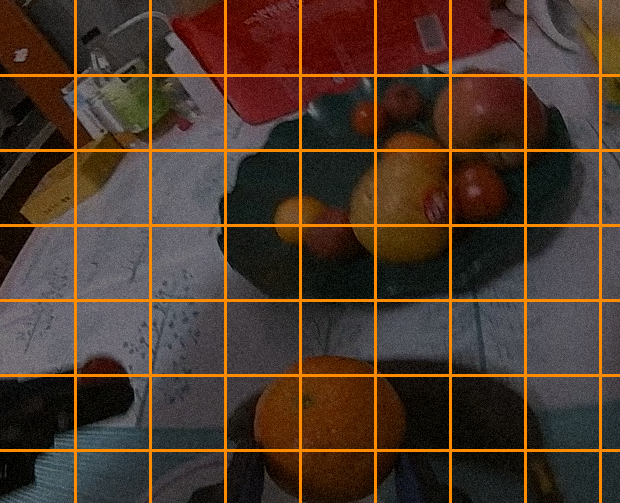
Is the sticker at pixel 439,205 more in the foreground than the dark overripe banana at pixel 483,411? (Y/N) N
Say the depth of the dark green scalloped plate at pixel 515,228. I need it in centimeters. 20.1 centimeters
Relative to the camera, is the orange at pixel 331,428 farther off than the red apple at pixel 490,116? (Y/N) N
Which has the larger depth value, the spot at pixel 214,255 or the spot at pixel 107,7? the spot at pixel 107,7
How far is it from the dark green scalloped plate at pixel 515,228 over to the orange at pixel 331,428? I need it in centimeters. 15.2 centimeters
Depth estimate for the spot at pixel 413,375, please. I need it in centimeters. 15.8 centimeters
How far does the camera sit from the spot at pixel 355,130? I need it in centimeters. 33.1 centimeters
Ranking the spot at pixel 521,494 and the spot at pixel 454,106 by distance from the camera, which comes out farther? the spot at pixel 454,106
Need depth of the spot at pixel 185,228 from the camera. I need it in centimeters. 37.1 centimeters
